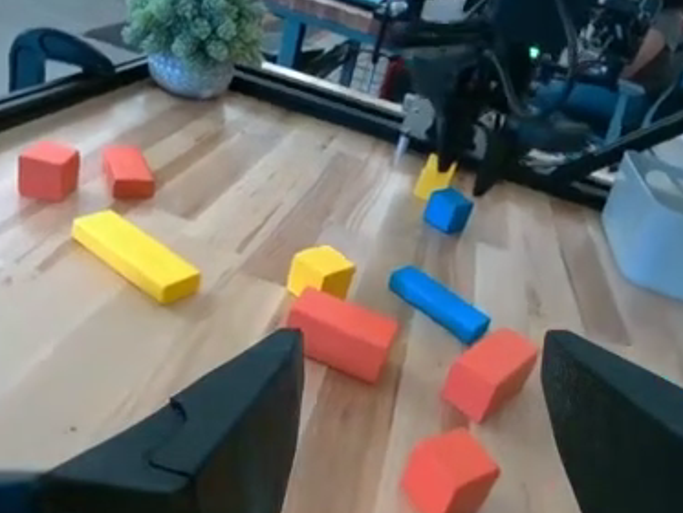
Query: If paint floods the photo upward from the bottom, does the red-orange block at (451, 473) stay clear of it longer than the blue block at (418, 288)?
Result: no
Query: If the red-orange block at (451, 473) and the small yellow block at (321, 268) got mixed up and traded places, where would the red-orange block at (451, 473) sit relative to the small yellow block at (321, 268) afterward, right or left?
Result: left
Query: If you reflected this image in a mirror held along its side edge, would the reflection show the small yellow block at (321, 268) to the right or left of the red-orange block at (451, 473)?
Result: right
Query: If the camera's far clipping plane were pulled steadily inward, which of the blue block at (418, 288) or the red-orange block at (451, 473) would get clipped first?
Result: the blue block
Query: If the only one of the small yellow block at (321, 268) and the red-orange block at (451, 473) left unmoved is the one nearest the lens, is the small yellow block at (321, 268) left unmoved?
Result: no
